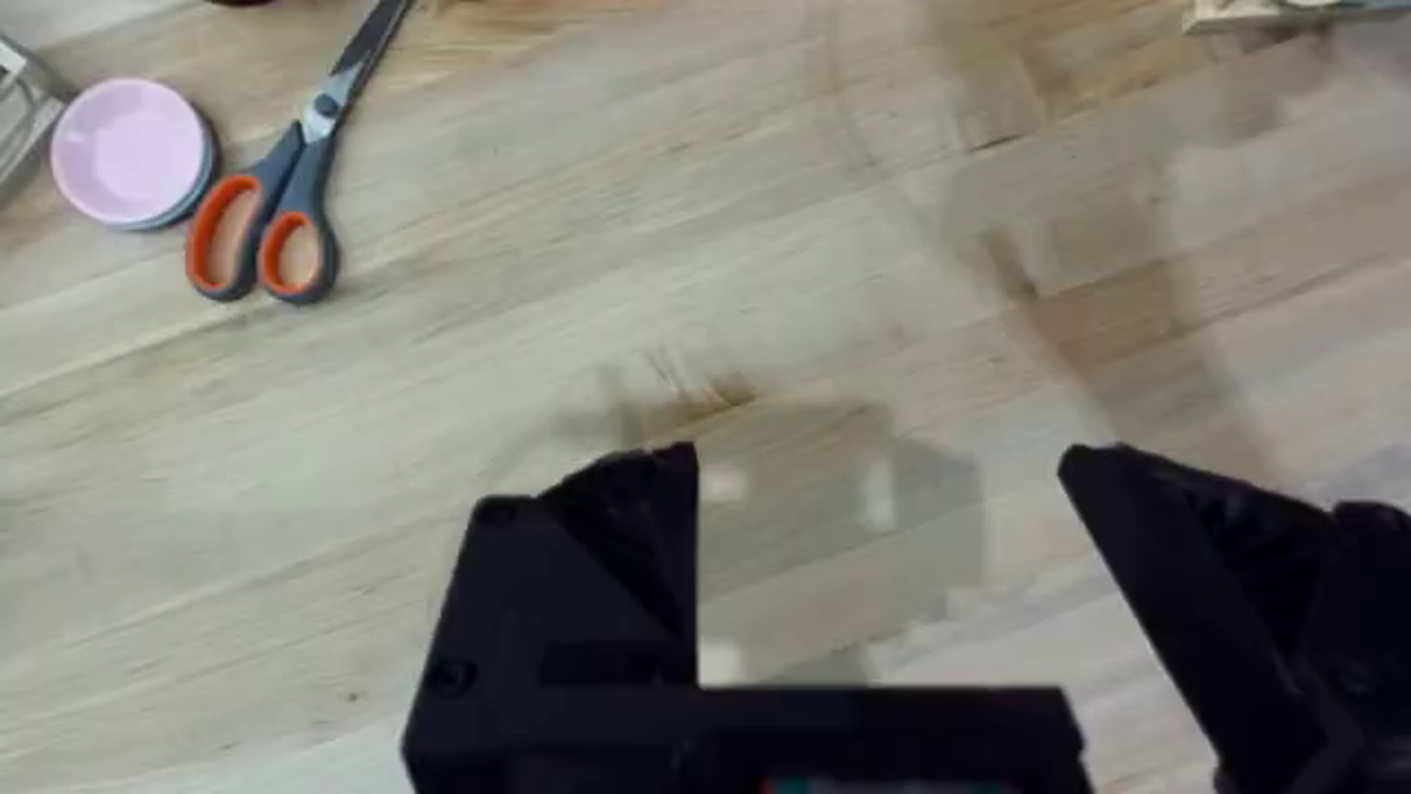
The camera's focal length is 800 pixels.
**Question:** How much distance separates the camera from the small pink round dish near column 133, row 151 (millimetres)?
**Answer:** 434 mm

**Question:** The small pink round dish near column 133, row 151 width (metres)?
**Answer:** 0.086 m

